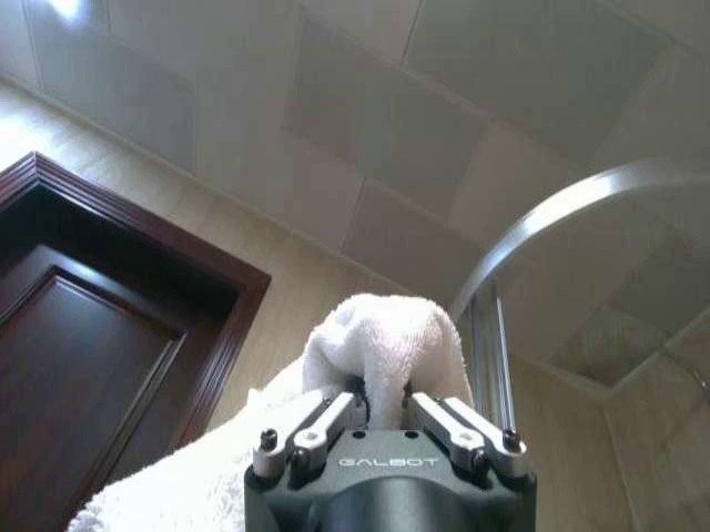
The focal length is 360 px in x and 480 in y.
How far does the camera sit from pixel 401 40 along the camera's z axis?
37.79 inches

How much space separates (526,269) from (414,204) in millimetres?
393

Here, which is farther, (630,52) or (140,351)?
(140,351)

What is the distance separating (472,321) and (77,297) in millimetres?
1105

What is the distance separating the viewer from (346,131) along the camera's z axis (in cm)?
111.5

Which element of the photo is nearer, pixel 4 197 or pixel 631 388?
pixel 4 197

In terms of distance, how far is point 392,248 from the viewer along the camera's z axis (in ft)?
4.19

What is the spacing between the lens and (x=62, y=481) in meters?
0.81

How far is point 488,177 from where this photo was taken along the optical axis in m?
1.08

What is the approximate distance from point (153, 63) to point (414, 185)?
0.88 meters

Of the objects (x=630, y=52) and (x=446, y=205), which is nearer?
(x=630, y=52)

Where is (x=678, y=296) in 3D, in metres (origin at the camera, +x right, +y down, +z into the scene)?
(0.958, 0.058, 1.081)

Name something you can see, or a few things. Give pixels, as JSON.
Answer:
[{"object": "bright ceiling lamp", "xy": [69, 8]}]

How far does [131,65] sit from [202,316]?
65.2cm

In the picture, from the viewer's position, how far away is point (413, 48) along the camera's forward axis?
3.159ft

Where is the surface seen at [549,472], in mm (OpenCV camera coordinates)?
(591, 472, 1118)

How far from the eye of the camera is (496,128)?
1.01m

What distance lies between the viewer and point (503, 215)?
113.4 cm
